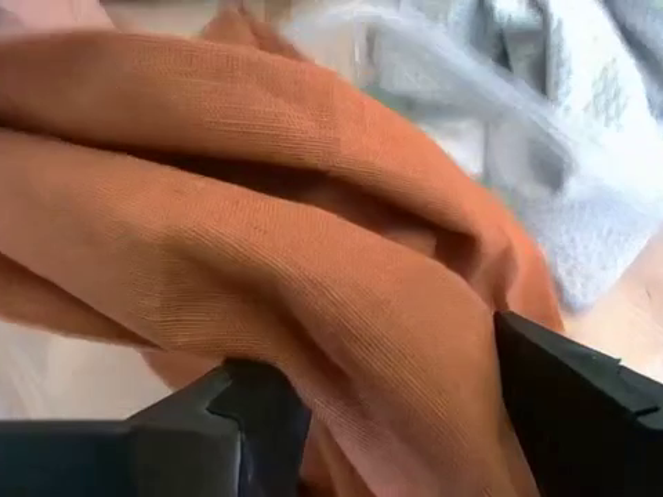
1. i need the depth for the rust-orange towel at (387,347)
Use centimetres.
roughly 7.8 cm
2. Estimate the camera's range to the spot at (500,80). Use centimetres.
roughly 26.6 cm
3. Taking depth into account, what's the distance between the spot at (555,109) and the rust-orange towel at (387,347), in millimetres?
roughly 227 mm
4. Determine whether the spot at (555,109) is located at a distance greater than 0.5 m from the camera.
no
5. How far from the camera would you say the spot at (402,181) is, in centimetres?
roughly 9.3 cm
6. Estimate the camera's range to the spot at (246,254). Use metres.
roughly 0.080 m
